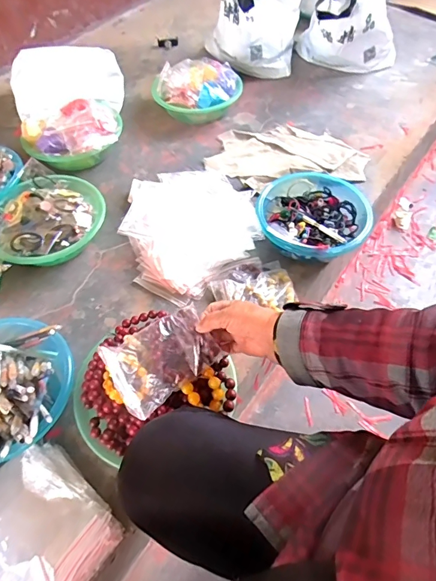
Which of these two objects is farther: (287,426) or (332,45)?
(332,45)

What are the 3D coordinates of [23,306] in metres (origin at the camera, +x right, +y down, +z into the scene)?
(-0.375, 0.032, 0.780)

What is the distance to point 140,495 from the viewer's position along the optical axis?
431 mm

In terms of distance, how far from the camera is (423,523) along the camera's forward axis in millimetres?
205

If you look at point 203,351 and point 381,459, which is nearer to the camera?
point 381,459

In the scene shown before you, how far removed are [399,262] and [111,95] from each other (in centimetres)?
93.7

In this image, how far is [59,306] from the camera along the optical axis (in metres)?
0.769

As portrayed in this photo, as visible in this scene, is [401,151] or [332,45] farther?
[332,45]

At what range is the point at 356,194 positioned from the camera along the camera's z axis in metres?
0.865

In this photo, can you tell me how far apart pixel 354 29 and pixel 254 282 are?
85.3 cm

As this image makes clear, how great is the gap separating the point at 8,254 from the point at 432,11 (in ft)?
5.720

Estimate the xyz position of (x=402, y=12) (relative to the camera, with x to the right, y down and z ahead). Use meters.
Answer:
(0.685, -1.031, 1.496)

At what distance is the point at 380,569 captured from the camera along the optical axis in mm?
211

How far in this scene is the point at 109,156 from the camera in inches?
41.09

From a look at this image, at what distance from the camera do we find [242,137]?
1066mm

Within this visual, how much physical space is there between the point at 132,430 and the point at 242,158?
28.29 inches

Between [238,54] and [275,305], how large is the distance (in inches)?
34.59

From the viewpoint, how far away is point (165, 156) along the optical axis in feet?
3.419

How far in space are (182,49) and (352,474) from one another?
4.776 feet

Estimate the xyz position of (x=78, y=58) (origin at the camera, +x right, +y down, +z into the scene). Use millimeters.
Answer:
(-424, -702, 1218)

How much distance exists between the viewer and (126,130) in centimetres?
109.1

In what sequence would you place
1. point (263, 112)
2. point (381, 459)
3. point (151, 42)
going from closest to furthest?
point (381, 459)
point (263, 112)
point (151, 42)

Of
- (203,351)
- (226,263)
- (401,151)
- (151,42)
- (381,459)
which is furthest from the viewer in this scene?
(151,42)
